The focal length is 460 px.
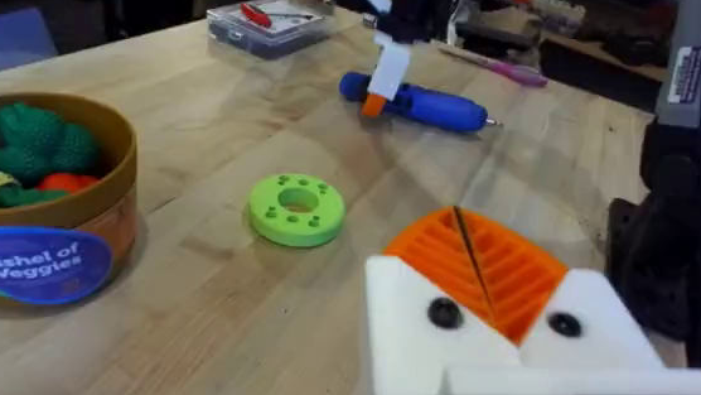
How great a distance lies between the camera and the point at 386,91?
580mm

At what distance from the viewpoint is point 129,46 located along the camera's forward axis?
26.10 inches

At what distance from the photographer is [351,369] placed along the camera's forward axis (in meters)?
0.314

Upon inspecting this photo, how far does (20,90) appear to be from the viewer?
517 millimetres

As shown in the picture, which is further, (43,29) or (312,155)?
(43,29)

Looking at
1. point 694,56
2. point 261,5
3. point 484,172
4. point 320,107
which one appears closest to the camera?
point 694,56

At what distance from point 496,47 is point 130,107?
4.023 feet

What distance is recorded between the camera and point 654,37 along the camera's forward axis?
1729 millimetres

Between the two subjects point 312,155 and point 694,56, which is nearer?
point 694,56

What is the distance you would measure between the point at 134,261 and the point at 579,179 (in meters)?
0.527

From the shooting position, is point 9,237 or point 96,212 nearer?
point 9,237

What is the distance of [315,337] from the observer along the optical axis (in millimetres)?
329

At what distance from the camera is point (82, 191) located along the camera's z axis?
0.855ft

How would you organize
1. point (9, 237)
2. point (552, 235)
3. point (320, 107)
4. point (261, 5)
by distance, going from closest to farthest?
1. point (9, 237)
2. point (552, 235)
3. point (320, 107)
4. point (261, 5)

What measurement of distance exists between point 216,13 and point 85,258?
1.835 ft

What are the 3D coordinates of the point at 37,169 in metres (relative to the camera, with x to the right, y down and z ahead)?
(-0.213, -0.019, 0.310)

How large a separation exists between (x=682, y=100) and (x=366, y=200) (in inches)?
11.00

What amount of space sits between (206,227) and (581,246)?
14.82 inches

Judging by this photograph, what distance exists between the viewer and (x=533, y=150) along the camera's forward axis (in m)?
0.638

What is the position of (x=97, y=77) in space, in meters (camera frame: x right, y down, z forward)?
(-0.316, -0.150, 0.571)

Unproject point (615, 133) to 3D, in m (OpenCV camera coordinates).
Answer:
(0.424, -0.103, 0.741)

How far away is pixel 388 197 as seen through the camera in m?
0.485

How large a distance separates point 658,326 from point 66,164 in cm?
48.6
